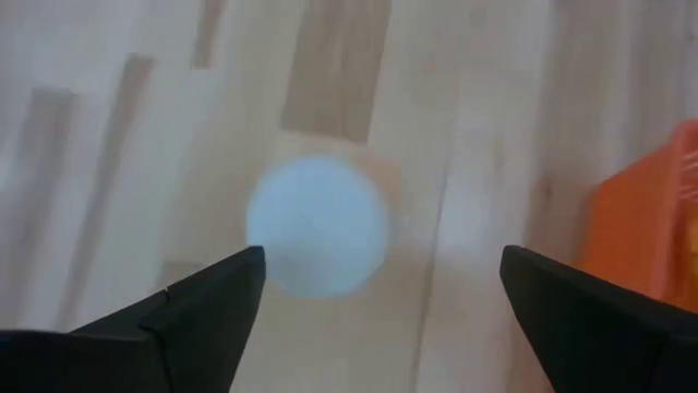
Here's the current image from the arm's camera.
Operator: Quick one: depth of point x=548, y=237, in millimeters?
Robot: 181 millimeters, roughly.
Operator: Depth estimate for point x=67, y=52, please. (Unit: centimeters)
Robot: Point x=67, y=52 sits about 18.7 centimeters away.
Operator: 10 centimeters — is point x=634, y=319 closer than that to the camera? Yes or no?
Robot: Yes.
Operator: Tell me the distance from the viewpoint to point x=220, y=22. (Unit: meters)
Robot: It's roughly 0.191 meters from the lens.
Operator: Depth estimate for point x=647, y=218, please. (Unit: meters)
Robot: About 0.131 meters from the camera.
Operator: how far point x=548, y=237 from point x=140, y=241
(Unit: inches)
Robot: About 8.1 inches.
